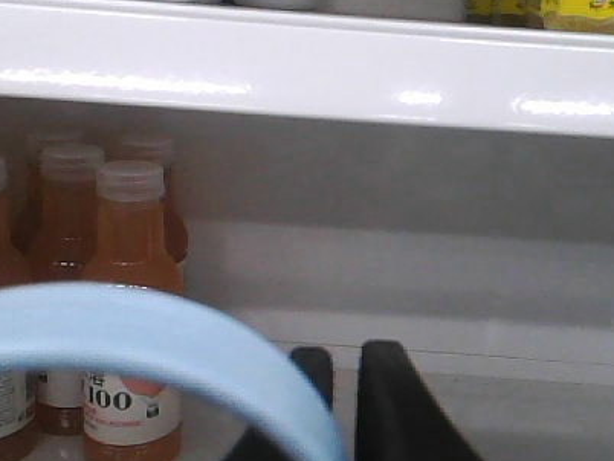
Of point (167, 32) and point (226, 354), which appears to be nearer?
point (226, 354)

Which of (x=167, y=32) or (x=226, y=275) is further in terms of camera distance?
(x=226, y=275)

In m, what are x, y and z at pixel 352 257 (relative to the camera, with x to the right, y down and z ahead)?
(0.038, 0.022, 0.633)

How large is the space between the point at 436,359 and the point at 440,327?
0.03 m

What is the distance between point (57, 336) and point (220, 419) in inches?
19.07

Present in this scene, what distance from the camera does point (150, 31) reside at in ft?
0.75

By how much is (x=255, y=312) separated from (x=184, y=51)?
0.44 m

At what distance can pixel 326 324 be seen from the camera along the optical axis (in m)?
0.65

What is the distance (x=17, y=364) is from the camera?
8.4 centimetres

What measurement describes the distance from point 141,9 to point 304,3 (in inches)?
11.64

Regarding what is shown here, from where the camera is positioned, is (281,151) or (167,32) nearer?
(167,32)

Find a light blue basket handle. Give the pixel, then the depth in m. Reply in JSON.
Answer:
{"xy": [106, 327], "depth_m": 0.090}

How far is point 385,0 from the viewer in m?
0.54

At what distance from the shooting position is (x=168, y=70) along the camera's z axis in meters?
0.23

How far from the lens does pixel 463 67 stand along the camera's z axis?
23.0cm

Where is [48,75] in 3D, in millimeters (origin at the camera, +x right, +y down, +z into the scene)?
(-78, -47, 232)

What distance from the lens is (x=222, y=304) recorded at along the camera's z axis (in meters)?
0.65

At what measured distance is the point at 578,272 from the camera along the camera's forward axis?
2.061 ft
